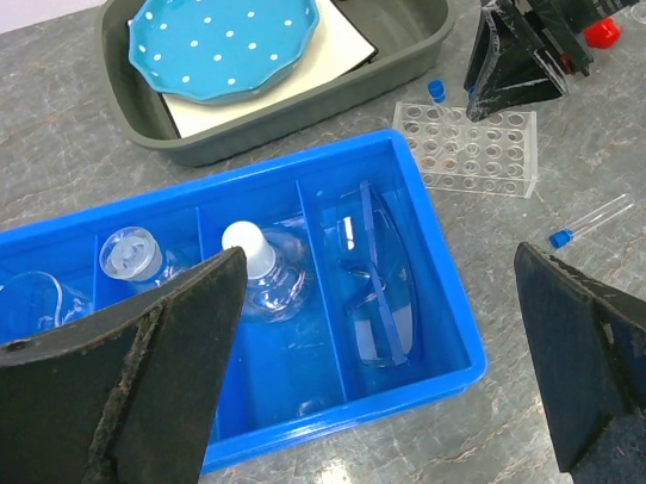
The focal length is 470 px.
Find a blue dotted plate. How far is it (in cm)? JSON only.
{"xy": [224, 30], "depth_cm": 48.9}
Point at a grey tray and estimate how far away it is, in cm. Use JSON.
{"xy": [404, 16], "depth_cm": 54.8}
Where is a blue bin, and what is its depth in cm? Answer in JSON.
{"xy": [298, 385], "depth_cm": 36.0}
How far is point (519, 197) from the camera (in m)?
0.43
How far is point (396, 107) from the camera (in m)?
0.44
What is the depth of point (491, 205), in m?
0.43
